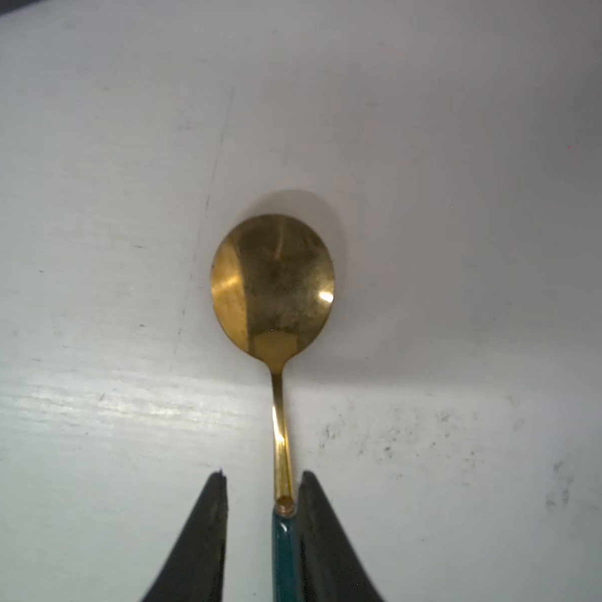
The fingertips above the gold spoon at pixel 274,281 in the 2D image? no
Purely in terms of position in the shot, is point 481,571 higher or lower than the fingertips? lower
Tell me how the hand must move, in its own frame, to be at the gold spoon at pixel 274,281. right 1 cm, up 5 cm, forward 3 cm
